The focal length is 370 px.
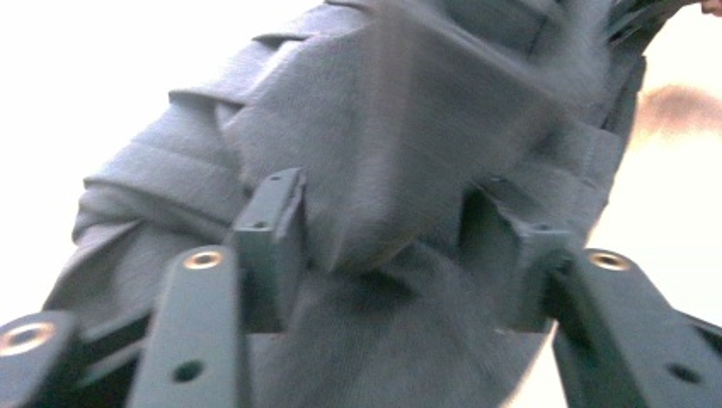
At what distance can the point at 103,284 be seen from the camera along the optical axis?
15.0 cm

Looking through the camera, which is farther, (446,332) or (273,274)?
(446,332)

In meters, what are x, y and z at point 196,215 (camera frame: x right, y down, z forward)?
(-0.065, 0.004, 0.147)

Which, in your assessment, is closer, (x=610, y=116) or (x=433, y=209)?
(x=433, y=209)

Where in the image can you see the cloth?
(401,153)

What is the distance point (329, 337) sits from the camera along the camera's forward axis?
12.5cm

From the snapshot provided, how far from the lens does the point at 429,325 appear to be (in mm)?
131

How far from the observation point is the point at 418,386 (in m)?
0.120

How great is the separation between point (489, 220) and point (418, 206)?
26mm

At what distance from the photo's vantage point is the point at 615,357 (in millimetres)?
53

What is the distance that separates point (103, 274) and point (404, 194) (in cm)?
12.9

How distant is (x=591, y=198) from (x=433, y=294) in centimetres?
11.0

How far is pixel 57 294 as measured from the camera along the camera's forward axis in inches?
5.53

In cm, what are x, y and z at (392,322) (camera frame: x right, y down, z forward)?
(1.1, 4.2, 13.1)

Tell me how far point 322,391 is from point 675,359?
0.310ft

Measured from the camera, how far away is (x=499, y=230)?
85mm

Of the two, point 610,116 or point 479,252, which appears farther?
point 610,116

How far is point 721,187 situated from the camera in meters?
0.200
